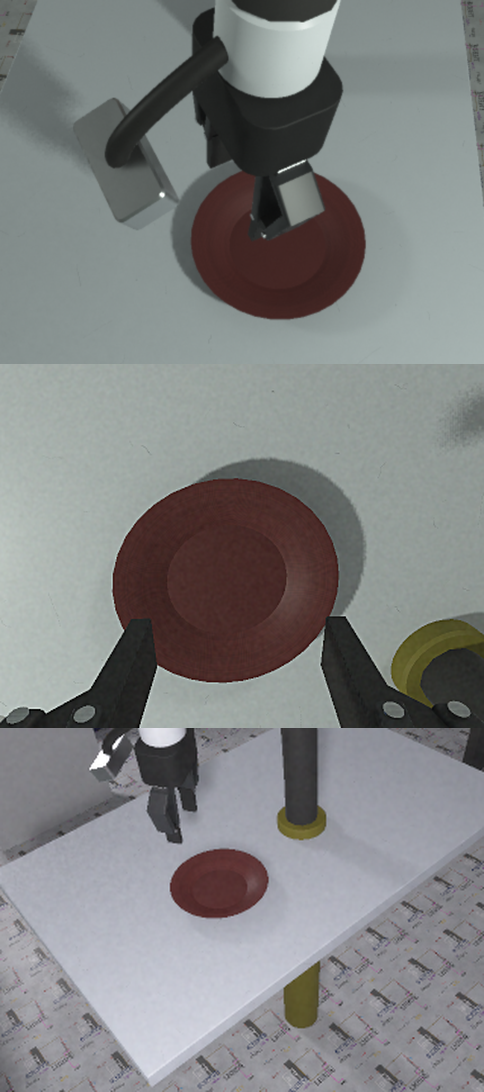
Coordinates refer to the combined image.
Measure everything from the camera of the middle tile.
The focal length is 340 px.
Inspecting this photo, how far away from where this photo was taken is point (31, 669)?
0.268 m

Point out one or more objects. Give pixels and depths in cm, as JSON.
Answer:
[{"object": "plate", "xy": [227, 579], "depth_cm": 25.9}]

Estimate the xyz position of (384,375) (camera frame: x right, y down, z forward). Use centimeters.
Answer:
(9.4, -11.3, 22.7)

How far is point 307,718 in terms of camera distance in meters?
0.325

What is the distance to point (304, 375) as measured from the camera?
221mm

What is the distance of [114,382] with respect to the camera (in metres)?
0.209

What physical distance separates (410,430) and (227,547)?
0.502 ft

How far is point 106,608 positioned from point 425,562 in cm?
25.7

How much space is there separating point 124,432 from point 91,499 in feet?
0.165

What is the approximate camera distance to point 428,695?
28.9cm

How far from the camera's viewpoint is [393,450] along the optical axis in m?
0.246

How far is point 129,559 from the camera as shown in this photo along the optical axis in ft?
0.755

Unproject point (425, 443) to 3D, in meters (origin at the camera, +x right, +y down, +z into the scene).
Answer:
(0.131, -0.074, 0.247)

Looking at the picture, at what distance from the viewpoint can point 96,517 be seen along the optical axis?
0.235 m
